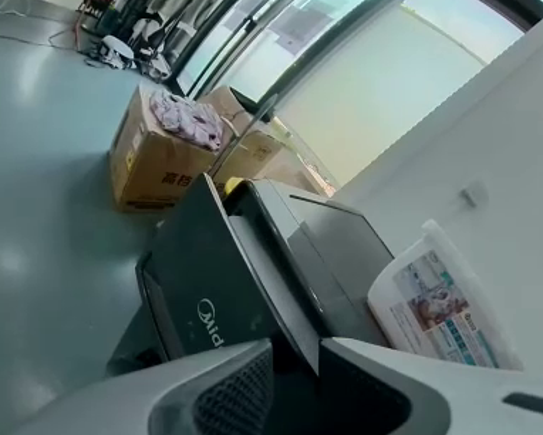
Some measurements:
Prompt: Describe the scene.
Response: A tilted view of a room with a shiny blue-green floor shows a dark appliance with its front pulled open or ajar. Cardboard boxes sit behind it, one with crumpled fabric on top, near large glass panels. The gripper's jaws are visible along the bottom edge.

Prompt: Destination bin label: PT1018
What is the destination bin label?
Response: The destination bin label is PT1018.

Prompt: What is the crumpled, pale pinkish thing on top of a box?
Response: It looks like a bundled piece of cloth or clothing.

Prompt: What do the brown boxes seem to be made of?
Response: Cardboard

Prompt: What's the camera's distance to the point located at 256,259?
Response: 13.7 cm.

Prompt: Camera-to-point at 363,294 range?
Response: 18.7 cm.

